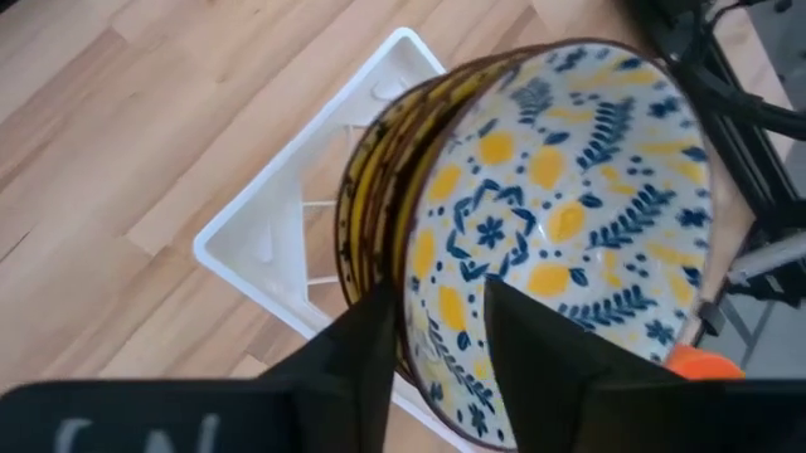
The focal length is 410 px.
[request] Does the end effector need a leftward or rightward shift to align with the top floral bowl @ (x=553, y=227)?
[reply] right
[request] What up/down adjustment of the end effector, in its own frame, centers it on the top floral bowl @ (x=553, y=227)?
[reply] up by 0.4 centimetres
[request] remaining TCP advance to the top floral bowl @ (x=553, y=227)?
[reply] ~4.9 centimetres
